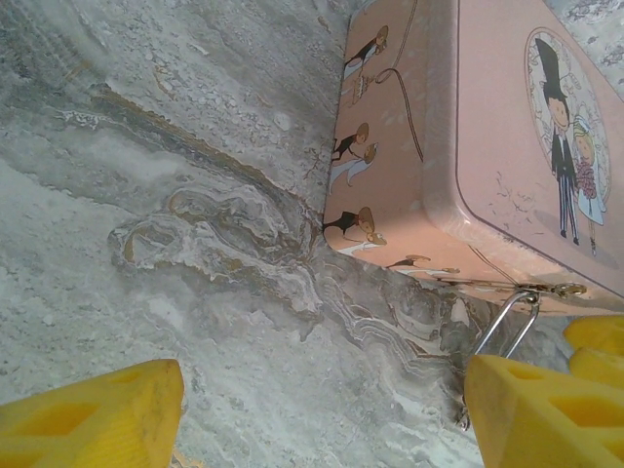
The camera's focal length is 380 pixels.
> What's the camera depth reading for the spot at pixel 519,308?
The spot at pixel 519,308 appears at a camera distance of 30.5 cm.
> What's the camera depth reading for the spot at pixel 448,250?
The spot at pixel 448,250 appears at a camera distance of 17.7 cm.
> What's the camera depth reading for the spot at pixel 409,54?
The spot at pixel 409,54 appears at a camera distance of 18.5 cm.
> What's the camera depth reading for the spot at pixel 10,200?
The spot at pixel 10,200 appears at a camera distance of 13.3 cm.
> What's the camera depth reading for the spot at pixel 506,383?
The spot at pixel 506,383 appears at a camera distance of 7.4 cm.
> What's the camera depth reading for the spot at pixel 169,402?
The spot at pixel 169,402 appears at a camera distance of 8.6 cm.
